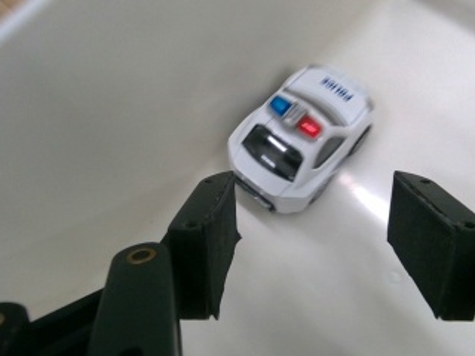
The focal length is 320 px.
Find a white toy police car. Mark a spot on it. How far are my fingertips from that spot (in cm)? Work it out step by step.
Where the fingertips would meet: at (311, 196), depth ≈ 11.2 cm
White toy police car: at (303, 146), depth ≈ 11.9 cm
Forward = object depth - fingertip depth = 11.9 - 11.2 = 0.7 cm
Right of the fingertips ≈ -0.2 cm
Down from the fingertips ≈ -1.8 cm
Straight-line distance = sqrt(forward^2 + right^2 + down^2) = sqrt(0.7^2 + (-0.2)^2 + (-1.8)^2) = 1.9 cm
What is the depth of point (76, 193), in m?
0.101
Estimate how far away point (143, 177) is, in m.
0.119
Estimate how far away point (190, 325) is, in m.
0.135
